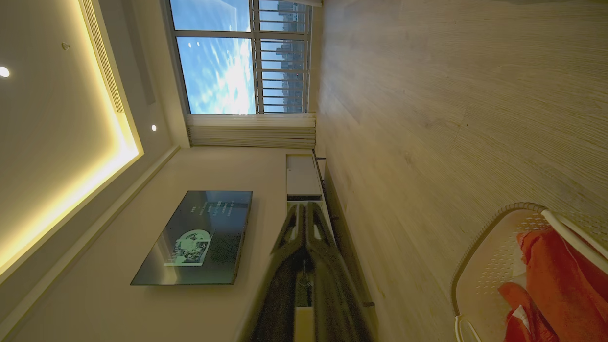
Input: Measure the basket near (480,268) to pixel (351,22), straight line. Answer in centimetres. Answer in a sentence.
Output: As the crow flies, the basket near (480,268) to pixel (351,22) is 194.4 cm.
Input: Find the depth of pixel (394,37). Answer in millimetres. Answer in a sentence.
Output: The camera is separated from pixel (394,37) by 1146 mm.
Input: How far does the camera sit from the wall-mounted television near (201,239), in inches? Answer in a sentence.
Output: The depth of the wall-mounted television near (201,239) is 85.1 in.
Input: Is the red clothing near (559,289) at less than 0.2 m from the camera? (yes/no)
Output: no
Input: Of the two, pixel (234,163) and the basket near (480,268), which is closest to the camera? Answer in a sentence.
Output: Pixel (234,163) and the basket near (480,268) differ in depth, and the closer of them is the basket near (480,268).
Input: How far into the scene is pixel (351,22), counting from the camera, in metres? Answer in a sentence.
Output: Relative to the camera, pixel (351,22) sits at a depth of 1.882 m.
